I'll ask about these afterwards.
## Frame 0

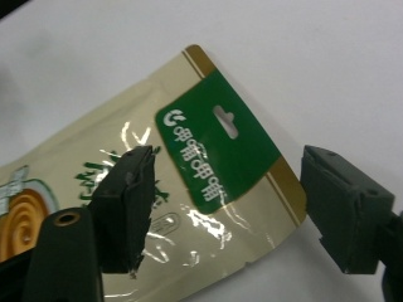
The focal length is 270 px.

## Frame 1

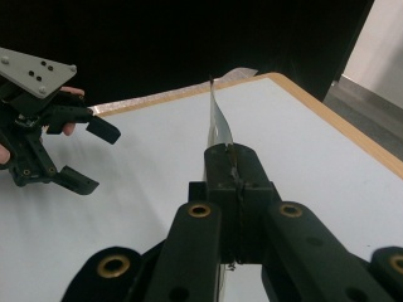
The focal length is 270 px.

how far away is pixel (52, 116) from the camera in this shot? Approx. 12 in.
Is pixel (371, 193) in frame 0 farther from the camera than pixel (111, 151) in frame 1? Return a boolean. False
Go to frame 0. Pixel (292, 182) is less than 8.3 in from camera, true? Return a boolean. True
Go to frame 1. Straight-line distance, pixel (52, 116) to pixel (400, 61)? Approx. 68 in.
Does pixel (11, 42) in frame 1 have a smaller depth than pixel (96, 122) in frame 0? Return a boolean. False
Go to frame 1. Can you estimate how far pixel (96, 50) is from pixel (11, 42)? Approx. 10 in.
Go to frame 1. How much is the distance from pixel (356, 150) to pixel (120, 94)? Approx. 40 in.
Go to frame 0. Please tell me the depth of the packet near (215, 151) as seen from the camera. Approx. 5 in.
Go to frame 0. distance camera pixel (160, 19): Approx. 8 in.
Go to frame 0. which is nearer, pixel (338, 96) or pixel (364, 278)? Pixel (364, 278).
